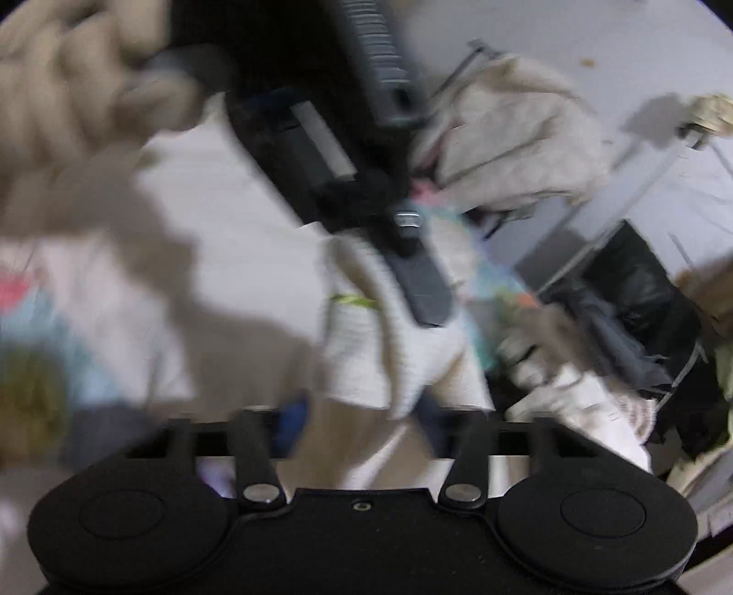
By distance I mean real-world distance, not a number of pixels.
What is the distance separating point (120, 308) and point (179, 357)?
51mm

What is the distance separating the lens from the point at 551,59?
3.209ft

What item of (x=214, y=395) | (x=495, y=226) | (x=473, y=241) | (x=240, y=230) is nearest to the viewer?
(x=214, y=395)

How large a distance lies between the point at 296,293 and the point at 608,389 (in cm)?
36.1

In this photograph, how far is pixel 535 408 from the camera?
0.18 metres

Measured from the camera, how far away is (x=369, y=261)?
117 mm

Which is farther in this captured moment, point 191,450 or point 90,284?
point 90,284

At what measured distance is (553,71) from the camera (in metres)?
0.73

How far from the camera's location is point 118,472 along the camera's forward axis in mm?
54

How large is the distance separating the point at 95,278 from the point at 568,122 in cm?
115.8

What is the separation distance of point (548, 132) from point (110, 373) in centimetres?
114.2

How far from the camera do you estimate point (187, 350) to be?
0.641 feet

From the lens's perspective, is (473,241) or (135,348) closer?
(135,348)

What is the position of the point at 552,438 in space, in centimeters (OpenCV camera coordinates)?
(5.0, 3.1, 7.6)

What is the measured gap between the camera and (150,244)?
219 millimetres

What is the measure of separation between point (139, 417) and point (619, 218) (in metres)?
1.28

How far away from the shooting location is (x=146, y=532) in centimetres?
4.1

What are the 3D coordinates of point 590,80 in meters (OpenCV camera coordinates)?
(0.964, -1.004, 0.917)

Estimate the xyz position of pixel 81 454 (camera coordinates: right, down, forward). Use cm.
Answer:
(-14.1, 6.8, 12.1)

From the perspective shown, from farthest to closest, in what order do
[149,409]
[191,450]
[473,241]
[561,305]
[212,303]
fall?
[473,241] > [561,305] > [212,303] > [149,409] > [191,450]

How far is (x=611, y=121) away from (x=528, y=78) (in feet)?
1.80

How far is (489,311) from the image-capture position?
1.712 ft
